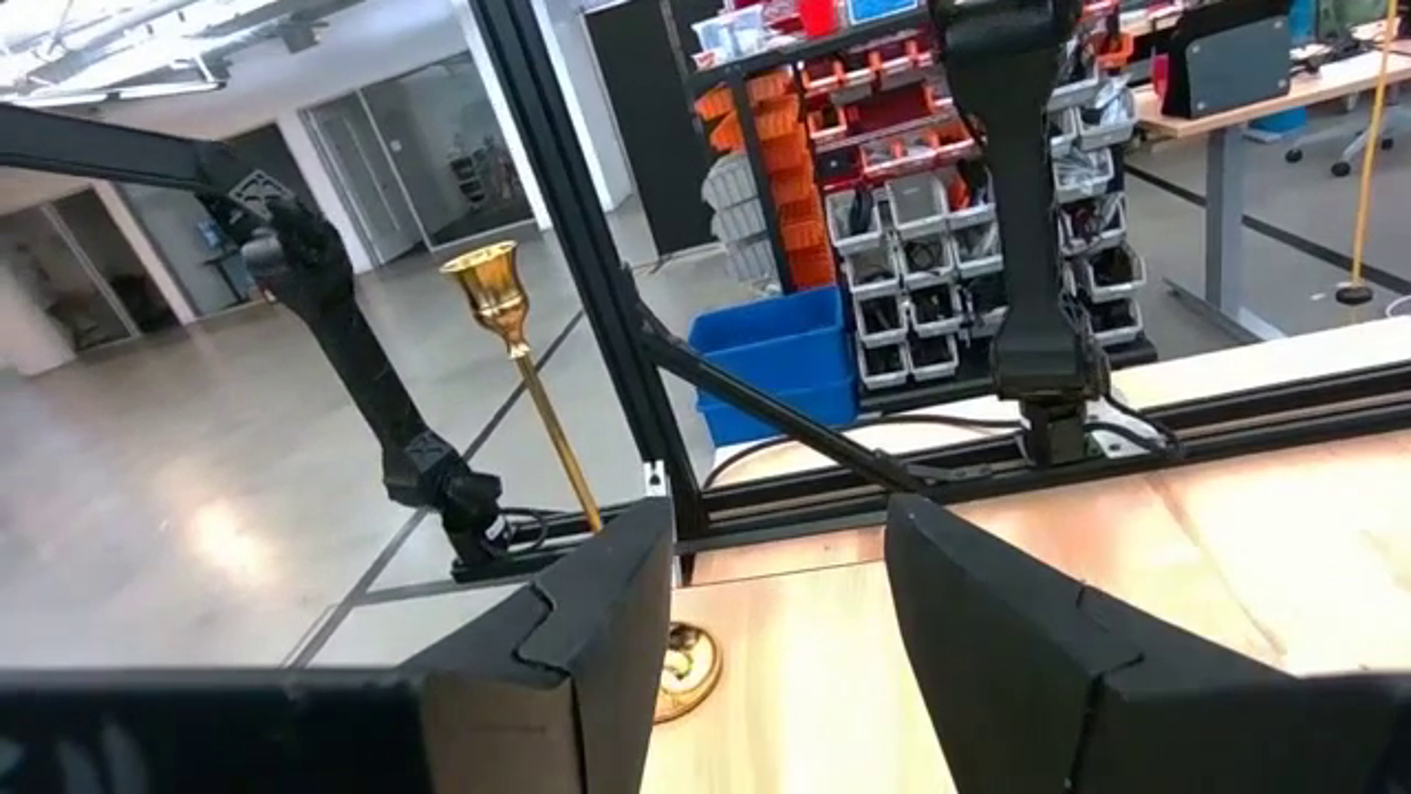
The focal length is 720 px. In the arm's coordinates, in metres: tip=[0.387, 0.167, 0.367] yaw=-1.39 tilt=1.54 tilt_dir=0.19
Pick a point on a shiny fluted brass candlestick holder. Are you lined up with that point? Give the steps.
Shiny fluted brass candlestick holder: at (481, 272)
Spot straight below the gripper: below the image
Offset right in the image ≈ -0.095 m
Offset up in the image ≈ 0.184 m
Image right, in the arm's axes = (cos(yaw), sin(yaw)) = (cos(-1.39), sin(-1.39)) = (0.180, -0.984)
Image up, in the arm's axes = (-sin(yaw), cos(yaw)) = (0.984, 0.180)
Move = offset right × image right + offset up × image up = -0.095 × (0.180, -0.984) + 0.184 × (0.984, 0.180) = (0.164, 0.127) m
New position = tip + move = (0.387, 0.167) + (0.164, 0.127) = (0.551, 0.294) m
Distance to move = √(0.164² + 0.127²) = 0.207 m
Lined up (within 0.02 m)? 0.207 ≥ 0.02, so no
